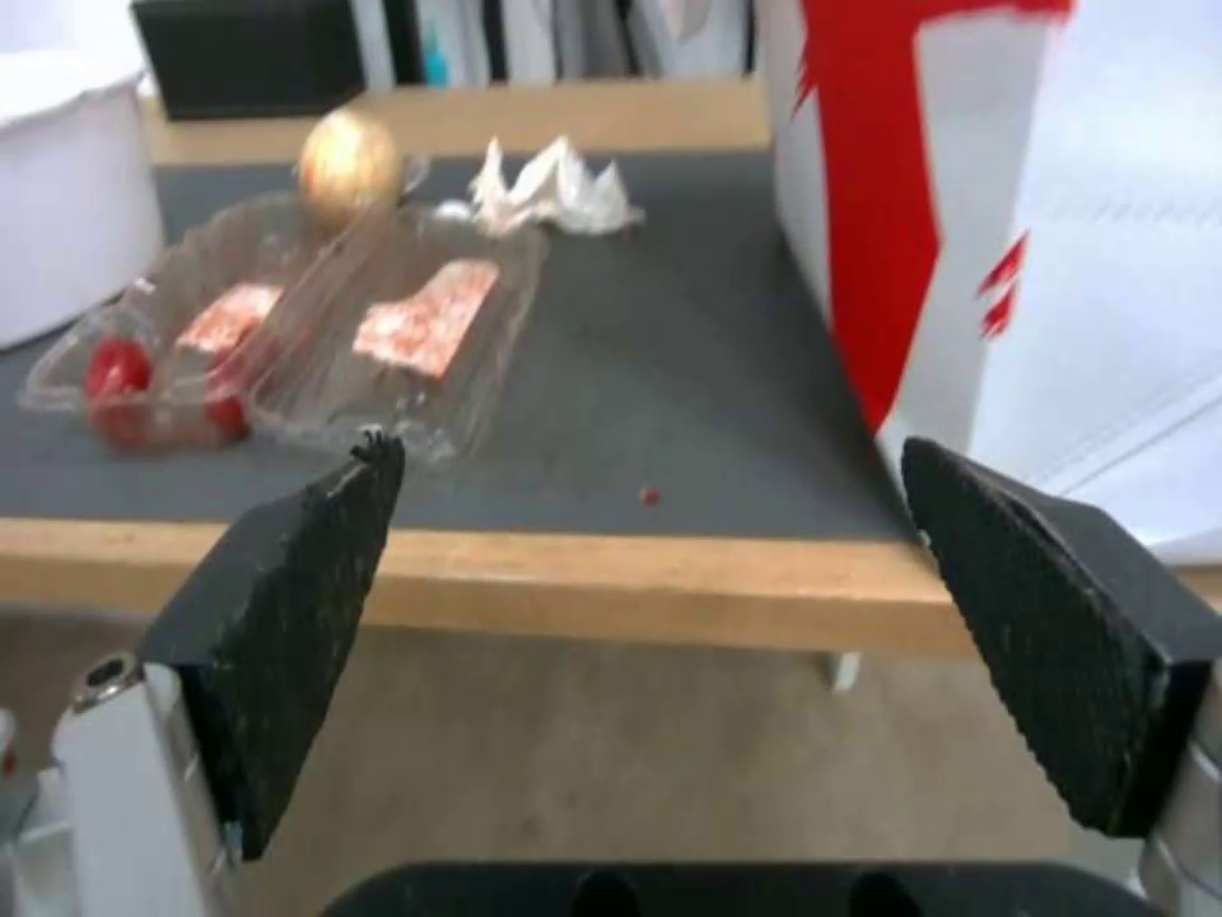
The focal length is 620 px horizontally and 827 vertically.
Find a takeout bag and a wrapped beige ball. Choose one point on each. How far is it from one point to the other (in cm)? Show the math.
Takeout bag: at (1006, 215), depth ≈ 17.7 cm
Wrapped beige ball: at (349, 164), depth ≈ 45.5 cm
Offset across the image ≈ 32.6 cm
Depth offset = 45.5 − 17.7 = 27.8 cm
Distance = √(offset across the image² + depth offset²) = √(32.6² + 27.8²) = 42.8 cm
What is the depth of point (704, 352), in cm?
34.5
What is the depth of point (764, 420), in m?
0.302
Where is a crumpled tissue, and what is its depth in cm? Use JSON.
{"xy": [549, 190], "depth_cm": 44.8}
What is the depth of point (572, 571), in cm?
24.6
